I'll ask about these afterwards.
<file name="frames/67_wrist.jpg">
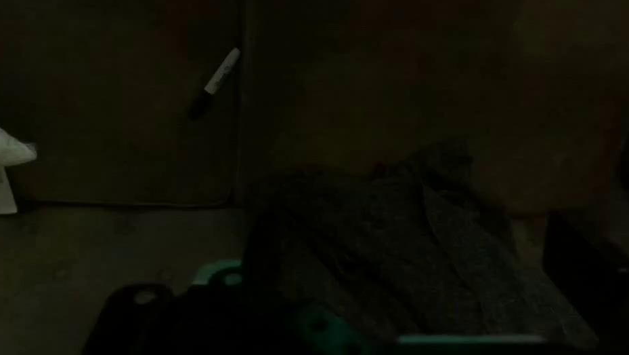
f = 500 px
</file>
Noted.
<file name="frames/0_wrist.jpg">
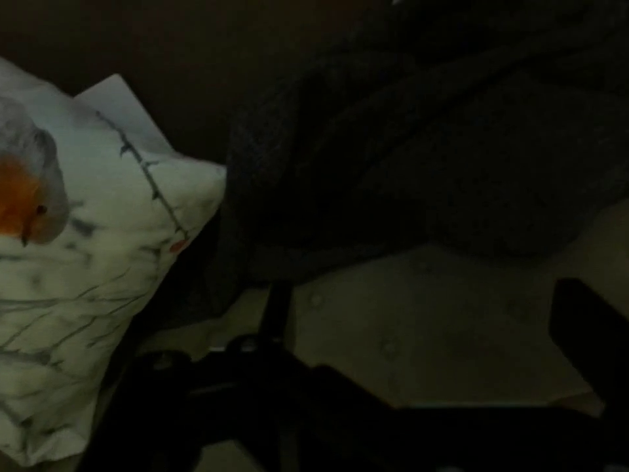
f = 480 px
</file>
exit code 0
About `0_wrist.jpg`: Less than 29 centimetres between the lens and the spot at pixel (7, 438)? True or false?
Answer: False
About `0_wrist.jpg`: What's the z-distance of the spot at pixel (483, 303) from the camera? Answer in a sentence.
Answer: The distance between the lens and the spot at pixel (483, 303) is 58 centimetres.
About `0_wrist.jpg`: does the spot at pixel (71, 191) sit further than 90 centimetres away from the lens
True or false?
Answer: False
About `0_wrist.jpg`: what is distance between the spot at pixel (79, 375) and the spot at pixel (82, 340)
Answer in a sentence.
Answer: The actual distance between the spot at pixel (79, 375) and the spot at pixel (82, 340) is close to 5 centimetres.
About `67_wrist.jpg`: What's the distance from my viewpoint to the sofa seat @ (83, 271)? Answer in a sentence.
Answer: The picture puts the sofa seat @ (83, 271) at a depth of 79 centimetres.
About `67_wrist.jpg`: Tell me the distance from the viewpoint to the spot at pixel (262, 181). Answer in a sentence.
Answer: The camera's distance to the spot at pixel (262, 181) comes out to 94 centimetres.
